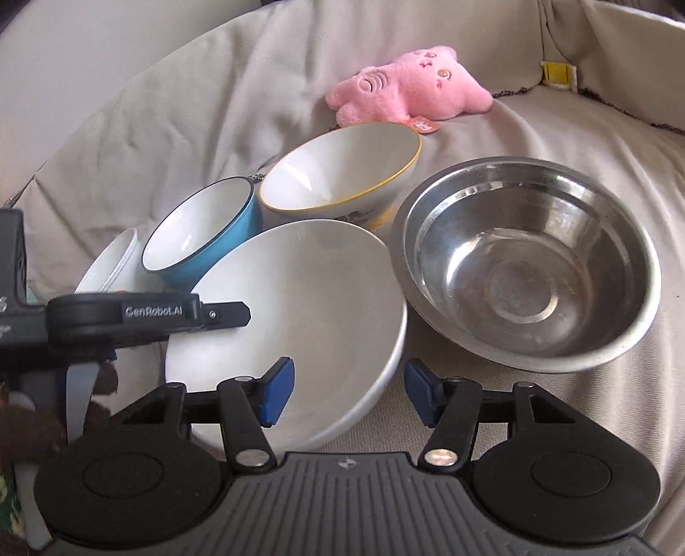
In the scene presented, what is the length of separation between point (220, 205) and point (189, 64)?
286mm

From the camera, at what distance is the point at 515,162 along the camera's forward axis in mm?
206

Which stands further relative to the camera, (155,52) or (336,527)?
(155,52)

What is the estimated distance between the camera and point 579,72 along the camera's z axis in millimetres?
385

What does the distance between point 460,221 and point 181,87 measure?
18.55 inches

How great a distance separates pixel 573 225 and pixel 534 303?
71 mm

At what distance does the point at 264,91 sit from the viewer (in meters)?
0.42

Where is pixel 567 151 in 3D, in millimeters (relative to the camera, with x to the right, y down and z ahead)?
(260, -164, 287)

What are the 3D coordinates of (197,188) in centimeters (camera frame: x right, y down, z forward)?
(-26.0, -17.5, 49.5)

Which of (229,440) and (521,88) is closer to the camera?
(229,440)

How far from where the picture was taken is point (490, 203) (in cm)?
22.2

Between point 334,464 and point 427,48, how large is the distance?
1.995 ft

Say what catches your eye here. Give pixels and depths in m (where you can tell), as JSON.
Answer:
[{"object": "steel bowl", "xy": [531, 265], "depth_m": 0.214}, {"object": "plain white ceramic bowl", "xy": [296, 325]}, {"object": "beige cloth", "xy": [614, 395], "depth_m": 0.142}]

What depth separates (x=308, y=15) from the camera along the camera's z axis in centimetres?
37.1

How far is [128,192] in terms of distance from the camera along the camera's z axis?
1.501 feet

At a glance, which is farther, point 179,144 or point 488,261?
point 179,144

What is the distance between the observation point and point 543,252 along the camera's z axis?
0.706 ft

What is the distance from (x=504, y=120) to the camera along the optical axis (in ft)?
1.16
